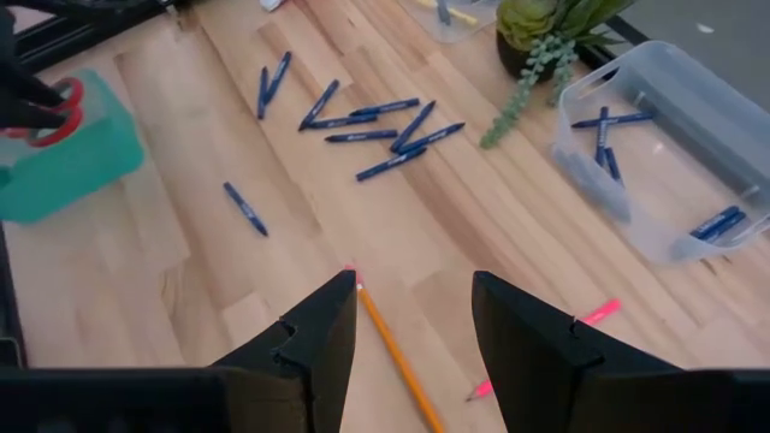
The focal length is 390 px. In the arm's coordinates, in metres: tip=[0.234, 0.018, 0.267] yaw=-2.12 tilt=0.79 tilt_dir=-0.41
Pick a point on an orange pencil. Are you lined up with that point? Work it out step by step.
Orange pencil: pixel (391, 349)
Going straight down, the gripper lands at: (433, 362)
Gap right in the image ≈ -0.039 m
Gap up in the image ≈ 0.011 m
Image right, in the arm's axes = (cos(yaw), sin(yaw)) = (cos(-2.12), sin(-2.12)) = (-0.522, -0.853)
Image up, in the arm's axes = (-sin(yaw), cos(yaw)) = (0.853, -0.522)
Move = gap right * image right + gap up * image up = -0.039 * (-0.522, -0.853) + 0.011 * (0.853, -0.522) = (0.030, 0.028) m
New position = tip + move = (0.234, 0.018) + (0.030, 0.028) = (0.264, 0.046) m
Length of the move = sqrt(0.030^2 + 0.028^2) = 0.041 m
Lined up (within 0.02 m)? 0.041 >= 0.02, so no
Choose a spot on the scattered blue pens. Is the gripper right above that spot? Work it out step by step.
Scattered blue pens: pixel (360, 119)
Going straight down, the gripper lands at: (433, 362)
Gap right in the image ≈ -0.076 m
Gap up in the image ≈ 0.282 m
Image right, in the arm's axes = (cos(yaw), sin(yaw)) = (cos(-2.12), sin(-2.12)) = (-0.522, -0.853)
Image up, in the arm's axes = (-sin(yaw), cos(yaw)) = (0.853, -0.522)
Move = gap right * image right + gap up * image up = -0.076 * (-0.522, -0.853) + 0.282 * (0.853, -0.522) = (0.280, -0.082) m
New position = tip + move = (0.234, 0.018) + (0.280, -0.082) = (0.514, -0.064) m
Length of the move = sqrt(0.280^2 + (-0.082)^2) = 0.292 m
Lined up (within 0.02 m)? 0.292 >= 0.02, so no
